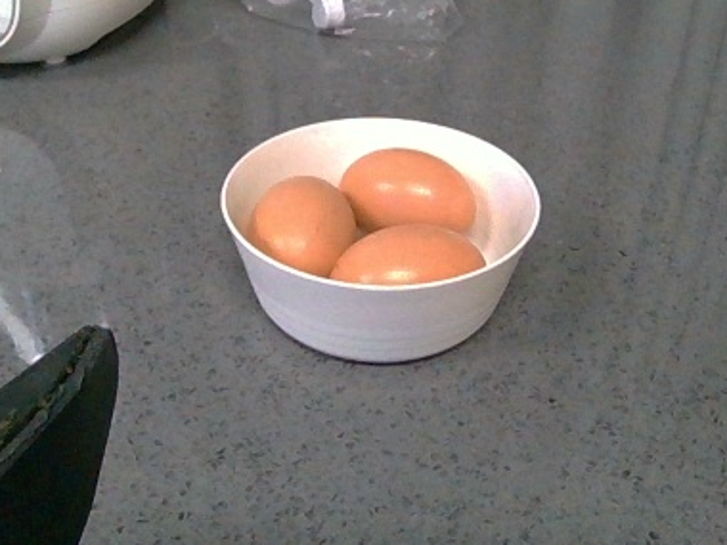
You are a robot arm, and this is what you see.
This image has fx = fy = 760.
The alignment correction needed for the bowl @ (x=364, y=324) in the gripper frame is 4 mm left and 97 mm down.
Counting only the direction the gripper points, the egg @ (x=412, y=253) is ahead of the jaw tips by 135 mm.
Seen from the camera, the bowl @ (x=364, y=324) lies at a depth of 251 mm.
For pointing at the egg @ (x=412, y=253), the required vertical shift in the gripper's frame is down.
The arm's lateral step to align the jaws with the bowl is 4 mm left.
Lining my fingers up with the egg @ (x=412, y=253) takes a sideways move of 12 mm right.
